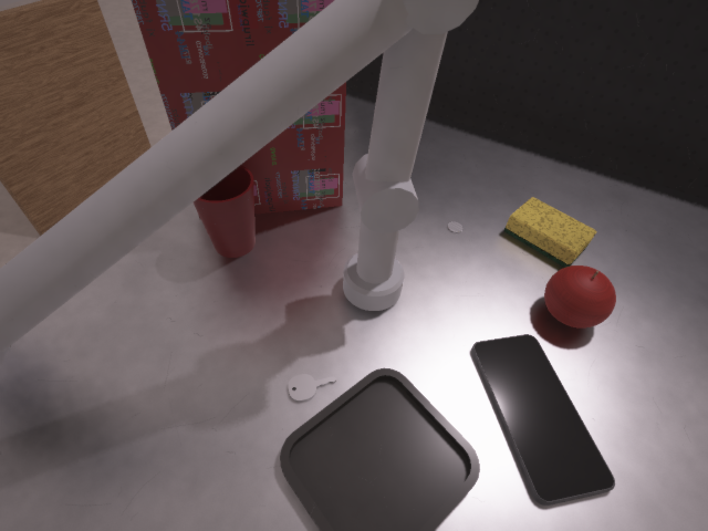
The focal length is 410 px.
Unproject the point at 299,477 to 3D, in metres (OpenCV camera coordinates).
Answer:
(-0.046, 0.179, 0.348)

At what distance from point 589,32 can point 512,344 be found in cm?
54.1

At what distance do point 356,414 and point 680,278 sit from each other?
45.4 centimetres

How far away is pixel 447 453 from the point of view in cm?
36.7

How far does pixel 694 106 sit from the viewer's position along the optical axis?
2.122 feet

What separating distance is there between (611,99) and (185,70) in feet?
2.205

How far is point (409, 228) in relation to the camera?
1.849 feet

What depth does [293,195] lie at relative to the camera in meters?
0.556

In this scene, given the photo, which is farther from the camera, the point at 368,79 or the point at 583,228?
the point at 368,79

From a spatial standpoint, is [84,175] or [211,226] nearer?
[211,226]

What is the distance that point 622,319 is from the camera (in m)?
0.478

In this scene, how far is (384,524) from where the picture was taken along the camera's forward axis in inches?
12.92

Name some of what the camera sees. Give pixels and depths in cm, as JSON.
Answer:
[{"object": "phone", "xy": [541, 422], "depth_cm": 38.4}, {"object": "tray", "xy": [379, 459], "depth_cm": 36.1}, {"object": "key", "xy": [306, 386], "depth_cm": 40.1}, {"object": "cup", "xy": [230, 215], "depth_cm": 45.3}]

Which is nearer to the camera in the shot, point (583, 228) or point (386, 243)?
point (386, 243)

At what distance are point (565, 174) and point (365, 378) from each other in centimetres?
49.6

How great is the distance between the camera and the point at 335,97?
466 millimetres

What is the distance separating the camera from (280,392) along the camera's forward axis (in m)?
0.400

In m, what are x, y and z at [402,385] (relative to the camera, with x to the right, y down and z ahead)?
(0.047, 0.117, 0.402)
